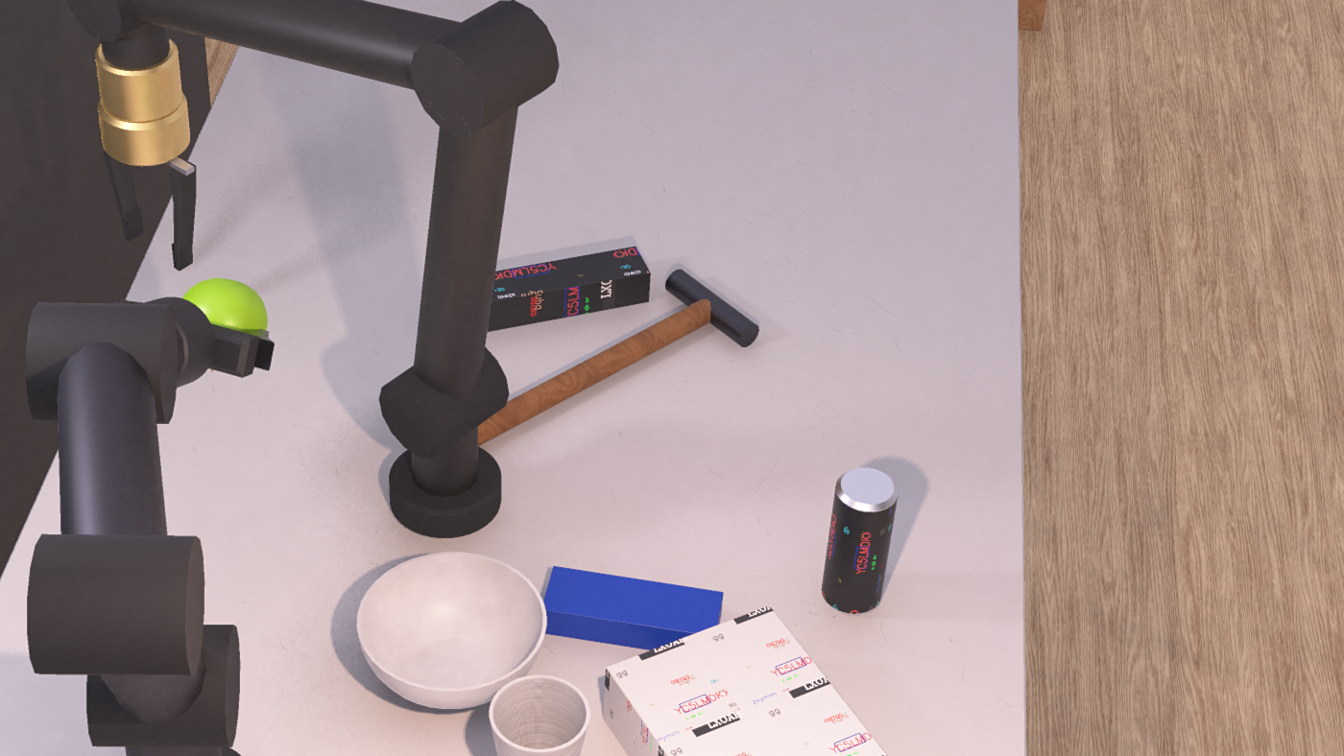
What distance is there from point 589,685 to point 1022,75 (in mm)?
2260

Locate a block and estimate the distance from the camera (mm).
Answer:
(626, 609), 2002 mm

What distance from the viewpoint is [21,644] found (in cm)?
197.5

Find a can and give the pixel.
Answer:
(859,540)

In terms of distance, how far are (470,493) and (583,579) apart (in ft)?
0.46

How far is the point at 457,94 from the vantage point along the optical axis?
5.761 feet

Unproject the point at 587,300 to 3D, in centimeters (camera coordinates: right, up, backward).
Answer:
(-8.4, 7.7, -233.1)

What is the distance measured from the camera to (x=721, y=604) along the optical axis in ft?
6.63

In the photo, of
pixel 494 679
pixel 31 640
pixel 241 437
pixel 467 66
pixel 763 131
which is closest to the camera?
pixel 31 640

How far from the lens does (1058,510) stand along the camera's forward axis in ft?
10.47

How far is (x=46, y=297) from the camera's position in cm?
264.2

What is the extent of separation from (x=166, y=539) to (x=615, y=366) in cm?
79.6

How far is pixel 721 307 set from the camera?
2.32m

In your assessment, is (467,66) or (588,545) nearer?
(467,66)

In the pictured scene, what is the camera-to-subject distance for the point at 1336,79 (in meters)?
4.04

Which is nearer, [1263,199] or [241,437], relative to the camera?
[241,437]

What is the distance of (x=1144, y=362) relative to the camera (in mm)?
3438

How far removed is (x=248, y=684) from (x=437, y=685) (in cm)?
15.7

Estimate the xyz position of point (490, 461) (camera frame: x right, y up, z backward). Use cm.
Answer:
(-16.4, -7.6, -212.3)
